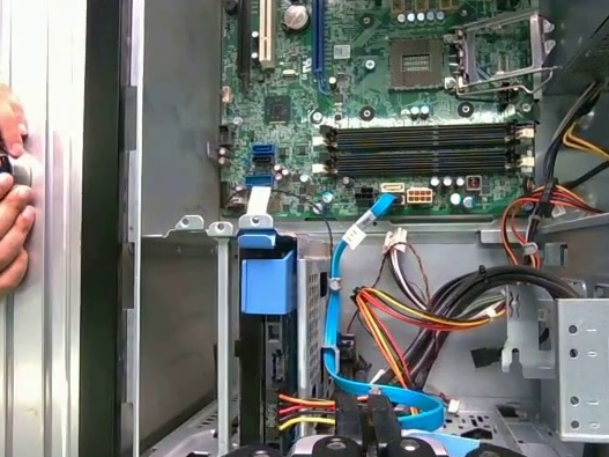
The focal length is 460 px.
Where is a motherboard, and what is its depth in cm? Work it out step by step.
Pixel: (384, 72)
Opposite edges: (222, 86), (537, 86)
Apparent size = 537 − 222 = 315 px
True size ≈ 24.8 cm
Distance from the camera = focal length × true size ÷ apparent size = 460 × 24.8 ÷ 315 = 36.2 cm
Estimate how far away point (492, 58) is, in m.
0.35
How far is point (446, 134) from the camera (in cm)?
34.7
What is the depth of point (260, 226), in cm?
22.1
